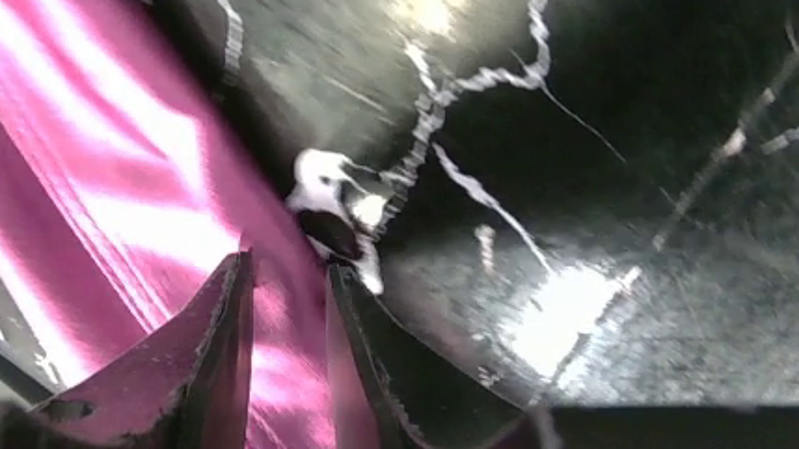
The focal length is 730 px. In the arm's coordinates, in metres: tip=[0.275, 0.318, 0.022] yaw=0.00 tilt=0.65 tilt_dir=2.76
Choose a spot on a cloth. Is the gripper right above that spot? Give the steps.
Cloth: pixel (101, 177)
Where the gripper would land: (302, 261)
Error right in the picture ≈ -0.049 m
Error up in the picture ≈ 0.007 m
Picture right, in the arm's axes = (cos(yaw), sin(yaw)) = (cos(0.00), sin(0.00)) = (1.000, 0.000)
Picture up, in the arm's axes = (-sin(yaw), cos(yaw)) = (0.000, 1.000)
Move = error right · picture right + error up · picture up = -0.049 · (1.000, 0.000) + 0.007 · (0.000, 1.000) = (-0.049, 0.007) m
New position = tip + move = (0.275, 0.318) + (-0.049, 0.007) = (0.226, 0.325) m
Length of the move = √((-0.049)² + 0.007²) = 0.049 m
Lined up (within 0.02 m)? 0.049 ≥ 0.02, so no
